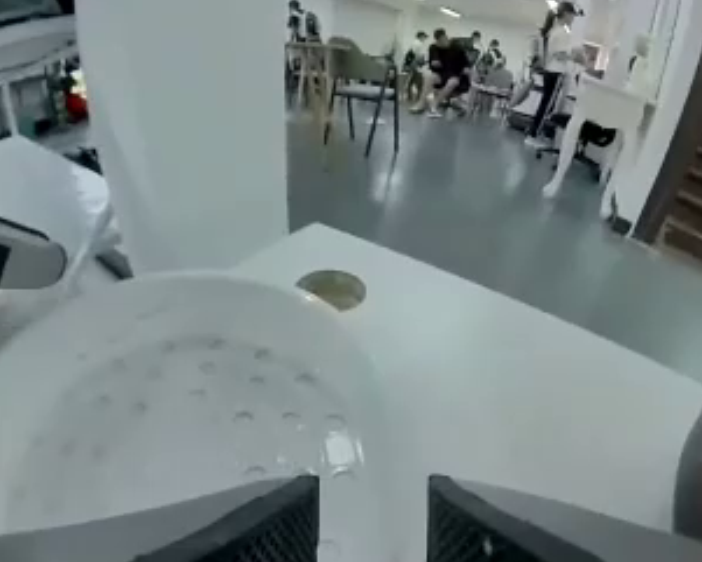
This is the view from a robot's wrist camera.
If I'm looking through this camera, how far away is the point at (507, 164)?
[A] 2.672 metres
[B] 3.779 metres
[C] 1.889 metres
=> [A]
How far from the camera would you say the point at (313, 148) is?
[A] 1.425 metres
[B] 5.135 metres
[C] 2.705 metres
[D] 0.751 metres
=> [C]
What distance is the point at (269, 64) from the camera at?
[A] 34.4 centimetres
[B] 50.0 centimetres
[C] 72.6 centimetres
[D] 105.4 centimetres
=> [B]
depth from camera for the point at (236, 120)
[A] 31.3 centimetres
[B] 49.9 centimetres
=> [B]
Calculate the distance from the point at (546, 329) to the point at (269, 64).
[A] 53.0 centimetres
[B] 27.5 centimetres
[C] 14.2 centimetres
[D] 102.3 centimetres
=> [A]
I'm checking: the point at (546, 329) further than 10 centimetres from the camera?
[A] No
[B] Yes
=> [B]
